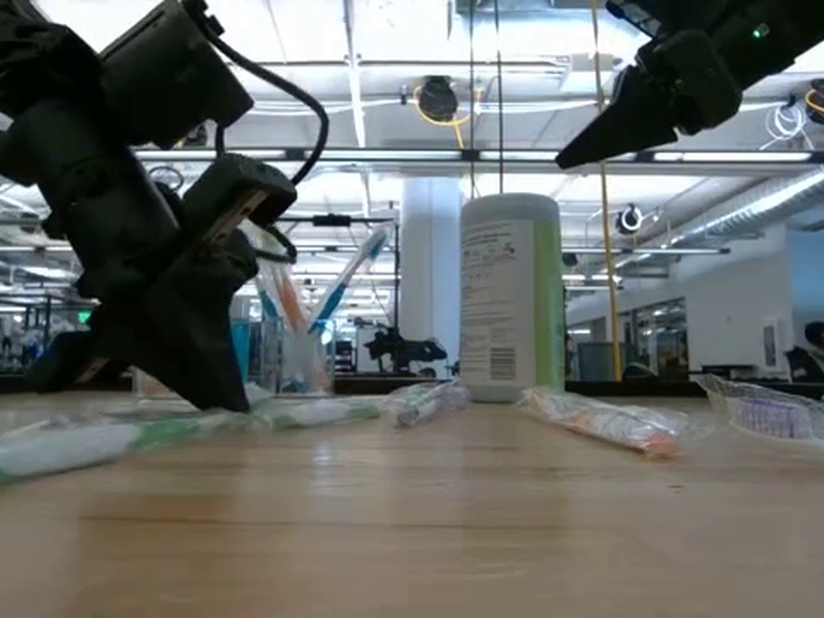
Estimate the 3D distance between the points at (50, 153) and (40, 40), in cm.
6.2
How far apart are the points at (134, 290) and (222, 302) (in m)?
0.046
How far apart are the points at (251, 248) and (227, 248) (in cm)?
2.5
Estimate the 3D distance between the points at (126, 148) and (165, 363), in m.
0.132
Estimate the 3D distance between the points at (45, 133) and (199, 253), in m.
0.113
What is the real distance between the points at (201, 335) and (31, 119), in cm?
15.7
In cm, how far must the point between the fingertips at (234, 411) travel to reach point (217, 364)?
2.6
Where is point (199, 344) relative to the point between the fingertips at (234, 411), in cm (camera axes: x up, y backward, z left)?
3.5, 1.0, 1.5
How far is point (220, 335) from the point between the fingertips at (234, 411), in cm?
4.0
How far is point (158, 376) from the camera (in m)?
0.287
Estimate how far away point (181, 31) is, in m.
0.300
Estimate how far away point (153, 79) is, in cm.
30.3
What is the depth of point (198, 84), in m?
0.310
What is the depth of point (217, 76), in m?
0.312
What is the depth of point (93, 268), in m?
0.289
